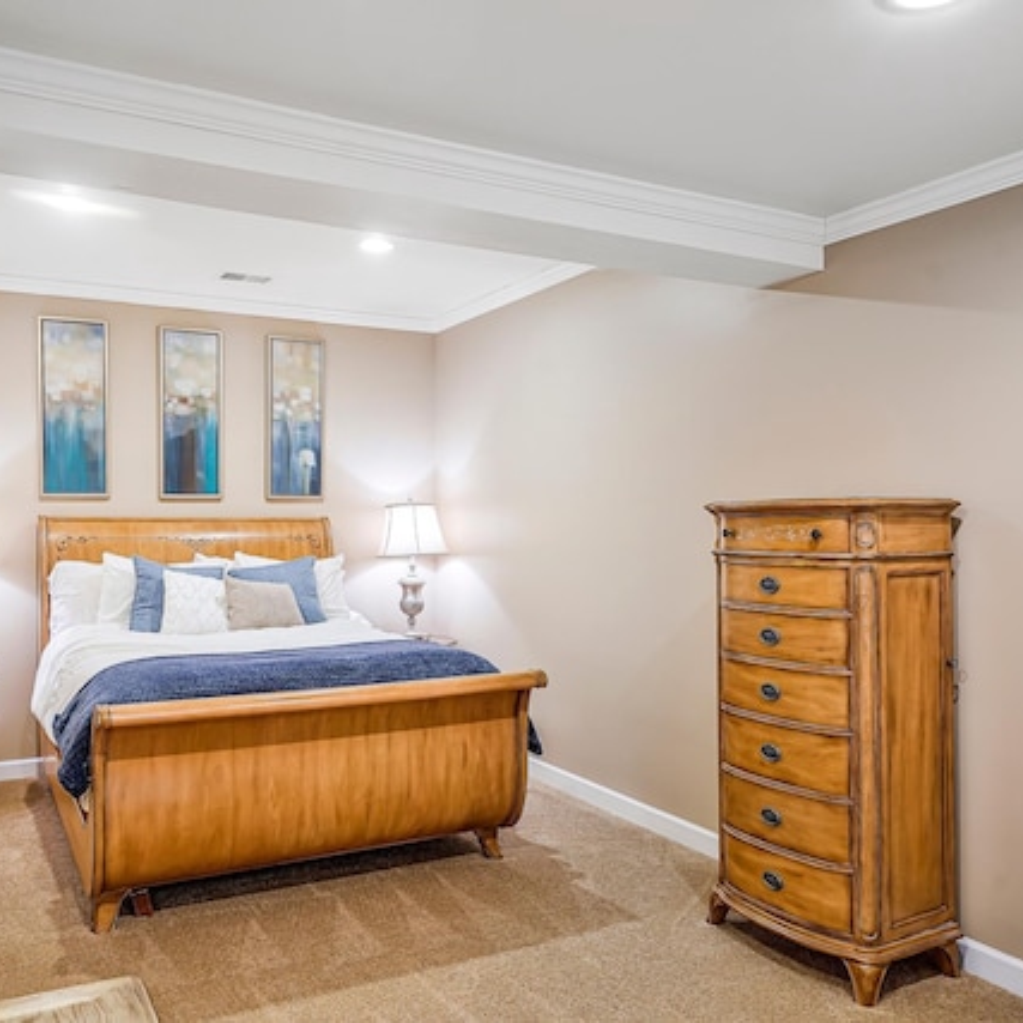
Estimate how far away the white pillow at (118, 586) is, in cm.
484.8
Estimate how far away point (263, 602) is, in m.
4.750
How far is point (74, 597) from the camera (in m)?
4.898
